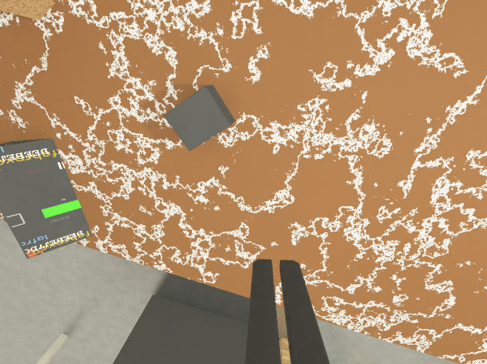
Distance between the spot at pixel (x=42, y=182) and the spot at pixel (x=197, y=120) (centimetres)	23.7 cm
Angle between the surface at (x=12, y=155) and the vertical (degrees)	48°
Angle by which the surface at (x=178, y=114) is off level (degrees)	0°
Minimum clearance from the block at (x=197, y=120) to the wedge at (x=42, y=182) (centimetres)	17.1 cm
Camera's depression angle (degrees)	67°
